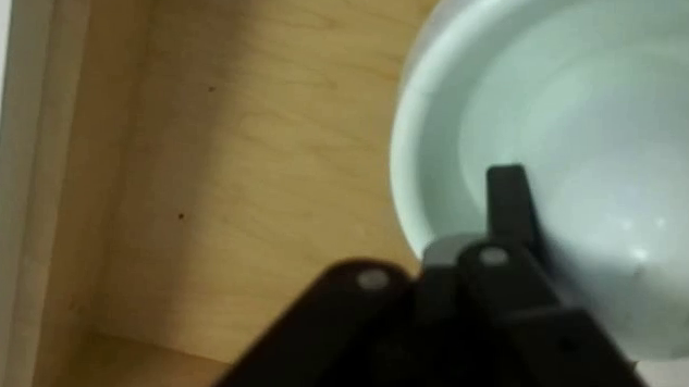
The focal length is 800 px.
Relative to the camera, pixel (196, 215) sits at a depth of 46.6 cm.
From the lens, pixel (124, 217) is about 47.1 cm away.
The direct distance between pixel (196, 215) and the open wooden drawer seen at (292, 63) works out to 11.2 cm.
The depth of pixel (130, 113) is 42.2 cm.
